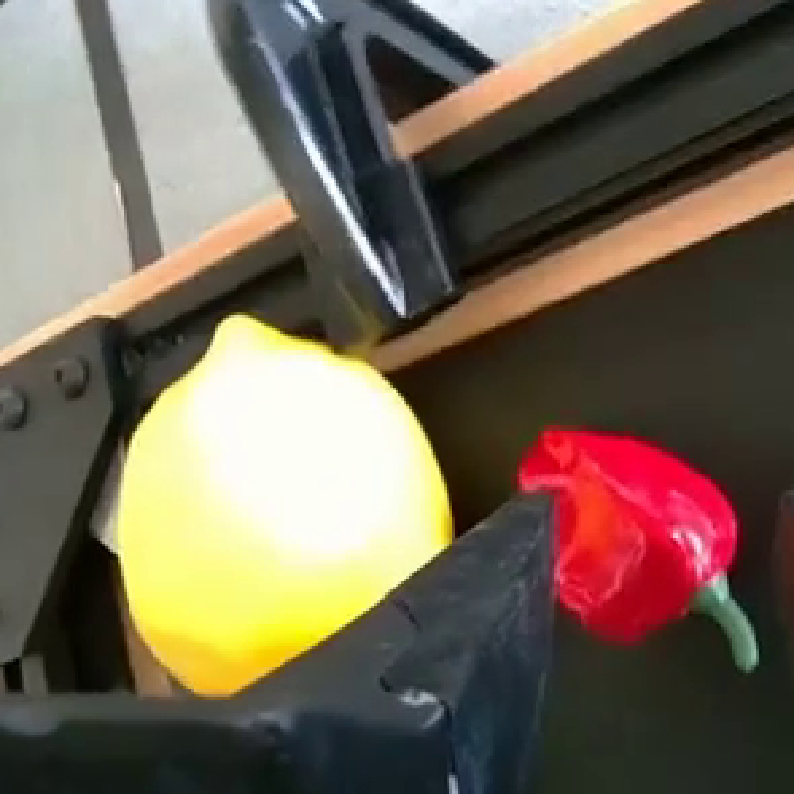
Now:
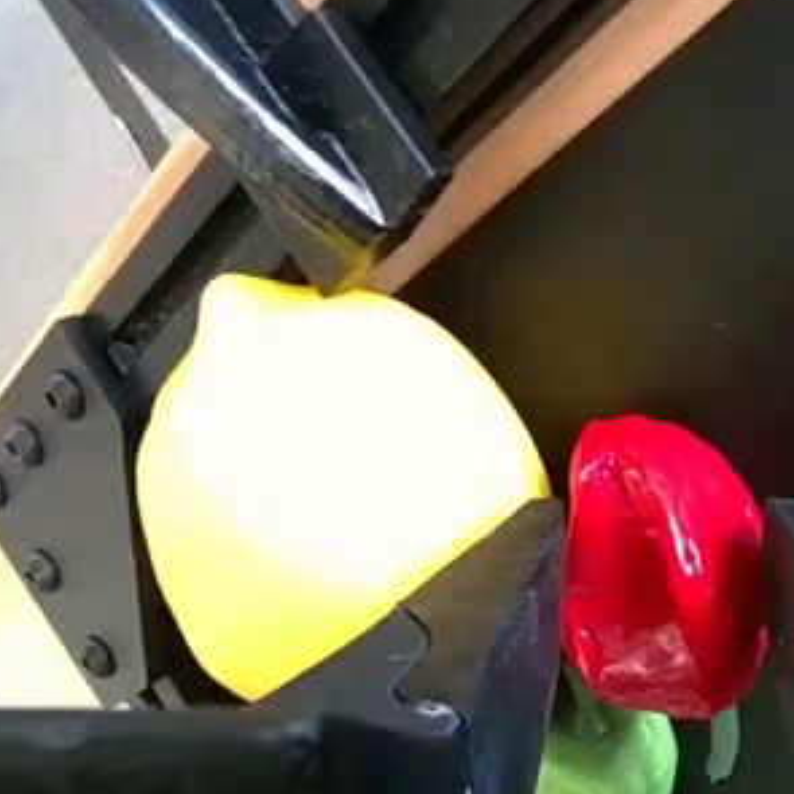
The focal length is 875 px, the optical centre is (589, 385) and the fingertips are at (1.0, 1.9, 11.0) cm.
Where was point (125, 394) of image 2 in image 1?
[122, 391]
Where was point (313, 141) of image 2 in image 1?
[373, 242]
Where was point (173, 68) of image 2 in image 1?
[295, 161]
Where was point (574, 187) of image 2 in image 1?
[549, 334]
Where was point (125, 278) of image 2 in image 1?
[166, 298]
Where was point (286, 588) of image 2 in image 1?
[245, 557]
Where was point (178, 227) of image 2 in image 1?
[230, 272]
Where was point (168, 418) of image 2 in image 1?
[182, 404]
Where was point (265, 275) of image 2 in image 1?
[281, 330]
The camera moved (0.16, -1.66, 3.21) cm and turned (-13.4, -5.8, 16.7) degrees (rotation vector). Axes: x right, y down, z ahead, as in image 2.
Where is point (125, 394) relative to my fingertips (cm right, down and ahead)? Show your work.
Match in image 1: (122, 391)
Lens distortion: small
With the camera's turn undone = (122, 391) rotated by (13.4, 5.8, -16.7) degrees = (218, 309)
Disparity in x = 218 − 125 = 93 px
Pixels from centre = 218 − 589 = -371 px
Depth = (focal length × move right − pixels from centre × move ahead) ÷ disparity = (875 × 0.16 − (-371) × 3.21) ÷ 93 = (140 − (-1190.91)) ÷ 93 = 1330.91 ÷ 93 = 14.3 cm
Right of the camera = (x − centre x) × depth ÷ focal length = (125 − 589) × 14.3 ÷ 875 = -7.6 cm
Down from the camera = (y − centre y) × depth ÷ focal length = (394 − 385) × 14.3 ÷ 875 = 0.1 cm
From the fingertips = (right, down, depth) − fingertips = (-7.6, 0.1, 14.3) − (1.0, 1.9, 11.0) = (-8.6, -1.8, 3.3) cm
Between the fingers? no
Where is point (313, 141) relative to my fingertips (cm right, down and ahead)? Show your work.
Match in image 1: (373, 242)
Lens distortion: small
With the camera's turn undone = (373, 242) rotated by (13.4, 5.8, -16.7) degrees = (391, 88)
Disparity in x = 391 − 313 = 78 px
Pixels from centre = 391 − 589 = -198 px
Depth = (focal length × move right − pixels from centre × move ahead) ÷ disparity = (875 × 0.16 − (-198) × 3.21) ÷ 78 = (140 − (-635.58)) ÷ 78 = 775.58 ÷ 78 = 9.9 cm
Right of the camera = (x − centre x) × depth ÷ focal length = (313 − 589) × 9.9 ÷ 875 = -3.1 cm
Down from the camera = (y − centre y) × depth ÷ focal length = (141 − 385) × 9.9 ÷ 875 = -2.8 cm
From the fingertips = (right, down, depth) − fingertips = (-3.1, -2.8, 9.9) − (1.0, 1.9, 11.0) = (-4.1, -4.7, -1.1) cm
Between the fingers? no
